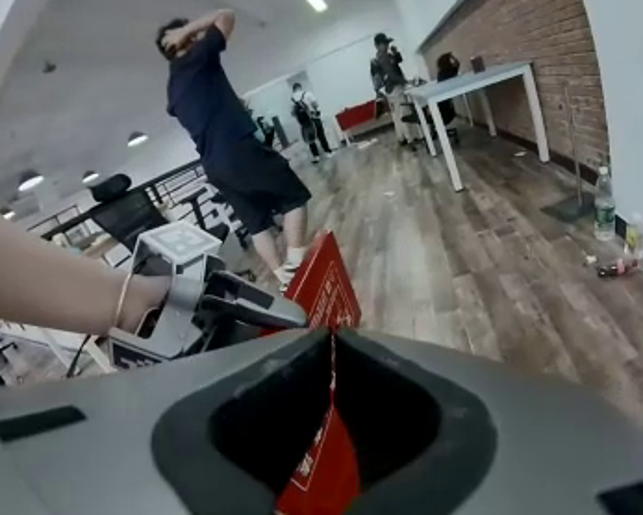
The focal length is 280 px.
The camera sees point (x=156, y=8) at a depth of 2.72 m.
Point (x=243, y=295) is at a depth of 0.28 m.
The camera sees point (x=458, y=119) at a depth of 3.83 m.
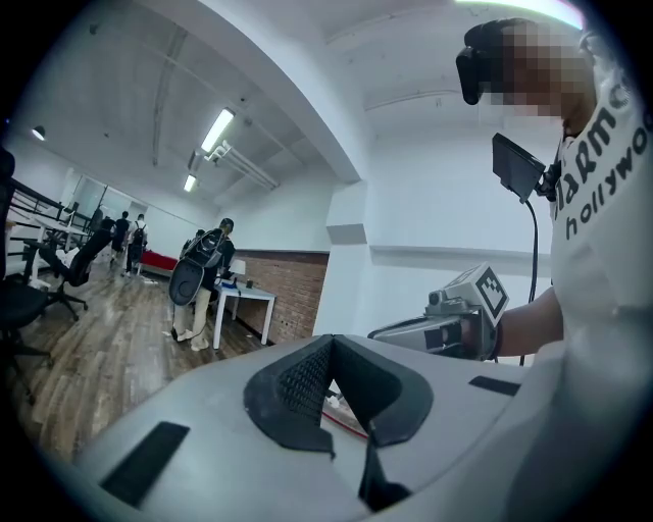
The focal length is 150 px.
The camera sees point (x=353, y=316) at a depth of 1.31 m.
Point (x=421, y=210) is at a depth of 1.24 m.
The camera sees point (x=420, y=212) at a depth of 1.25 m.
